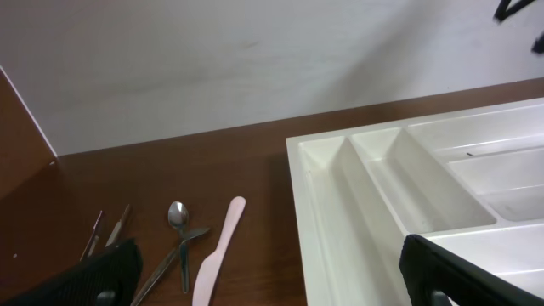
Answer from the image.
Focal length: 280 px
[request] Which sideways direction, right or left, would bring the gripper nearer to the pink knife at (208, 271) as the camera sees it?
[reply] left
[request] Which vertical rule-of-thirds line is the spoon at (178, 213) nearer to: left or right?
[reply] left
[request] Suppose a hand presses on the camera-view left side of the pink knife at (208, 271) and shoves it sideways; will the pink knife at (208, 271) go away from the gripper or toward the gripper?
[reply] toward the gripper
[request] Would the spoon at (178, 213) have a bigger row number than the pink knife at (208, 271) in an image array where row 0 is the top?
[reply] no
